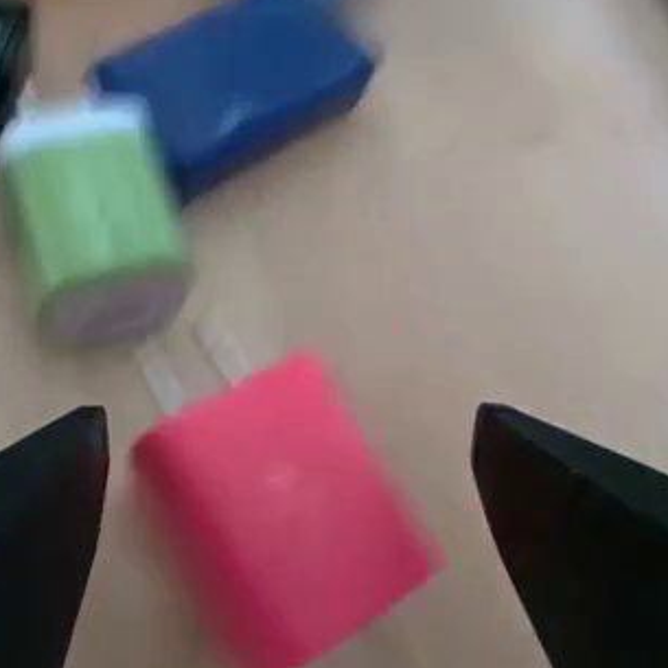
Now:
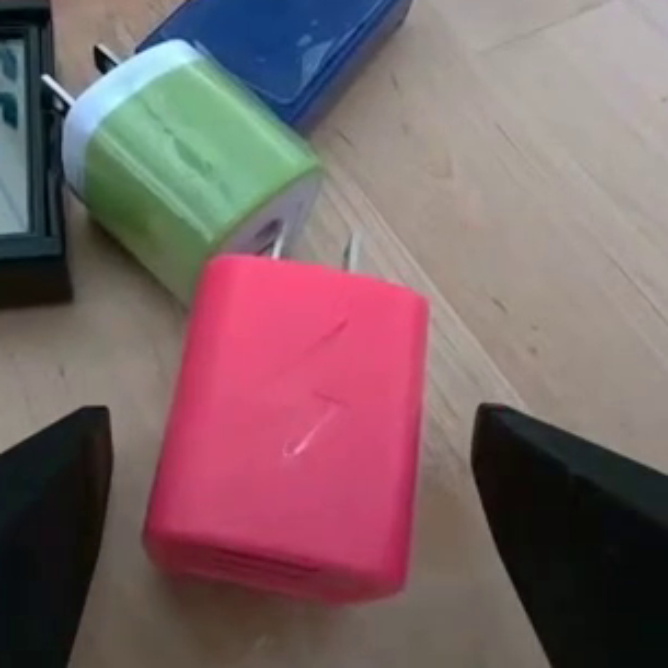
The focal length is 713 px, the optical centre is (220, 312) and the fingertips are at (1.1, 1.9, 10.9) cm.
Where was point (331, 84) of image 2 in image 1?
[249, 146]
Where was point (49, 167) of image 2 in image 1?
out of view
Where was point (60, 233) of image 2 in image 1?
out of view
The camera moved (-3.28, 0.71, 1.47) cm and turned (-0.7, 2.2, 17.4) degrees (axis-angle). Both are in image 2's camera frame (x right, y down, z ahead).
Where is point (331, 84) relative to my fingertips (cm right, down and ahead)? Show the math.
Match in image 1: (249, 146)
Lens distortion: small
With the camera's turn undone = (249, 146) rotated by (0.7, -2.2, -17.4) degrees = (170, 140)
Parallax in x = 170 − 331 = -161 px
Pixels from centre = 170 − 220 = -50 px
Depth = (focal length × move right − pixels from centre × move ahead) / parallax = (713 × (-3.28) − (-50) × 1.47) / (-161) = (-2338.64 − (-73.5)) / (-161) = -2265.14 / (-161) = 14.1 cm
Right of the camera = (x − centre x) × depth / focal length = (331 − 220) × 14.1 / 713 = 2.2 cm
Down from the camera = (y − centre y) × depth / focal length = (84 − 312) × 14.1 / 713 = -4.5 cm
From the fingertips = (right, down, depth) − fingertips = (2.2, -4.5, 14.1) − (1.1, 1.9, 10.9) = (1.1, -6.4, 3.2) cm
Between the fingers? no
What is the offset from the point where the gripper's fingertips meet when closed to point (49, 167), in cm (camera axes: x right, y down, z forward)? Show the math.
Match in image 1: out of view, so can't triangulate
Depth ≈ 12.5 cm
Right of the camera = (x − centre x) × depth / focal length = (49 − 220) × 12.5 / 713 = -3.0 cm
Down from the camera = (y − centre y) × depth / focal length = (167 − 312) × 12.5 / 713 = -2.5 cm
From the fingertips = (right, down, depth) − fingertips = (-3.0, -2.5, 12.5) − (1.1, 1.9, 10.9) = (-4.1, -4.4, 1.6) cm
Between the fingers? no
